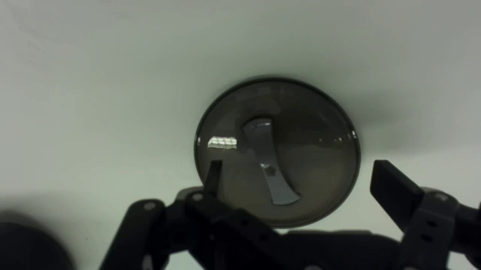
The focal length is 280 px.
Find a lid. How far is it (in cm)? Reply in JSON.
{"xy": [276, 129], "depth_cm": 18.1}
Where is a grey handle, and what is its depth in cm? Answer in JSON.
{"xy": [257, 128], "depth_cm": 18.1}
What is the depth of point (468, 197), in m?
0.178
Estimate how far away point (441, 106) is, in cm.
16.2
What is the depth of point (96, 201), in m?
0.235
